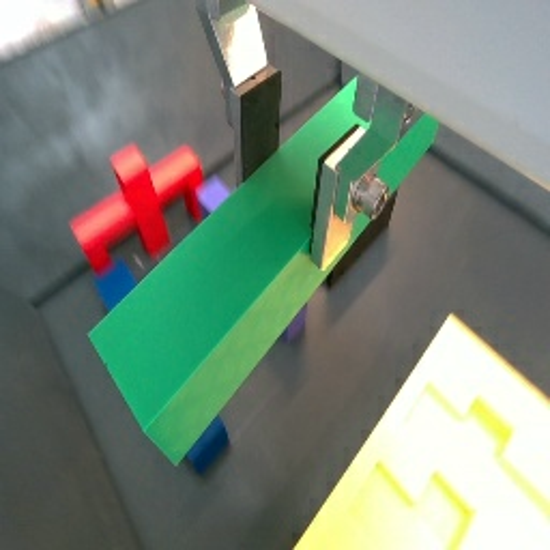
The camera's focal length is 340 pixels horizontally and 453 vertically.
[INFO] shallower of the spot at <400, 196> and the spot at <267, 198>: the spot at <267, 198>
[INFO] far object the spot at <18, 192> vs the spot at <136, 147>: the spot at <136, 147>
[INFO] more distant of the spot at <228, 235> / the spot at <422, 185>: the spot at <422, 185>
[INFO] the spot at <119, 278> z-depth: 0.378 m
[INFO] spatial distance the spot at <422, 185> to the spot at <136, 147>: 0.404 m
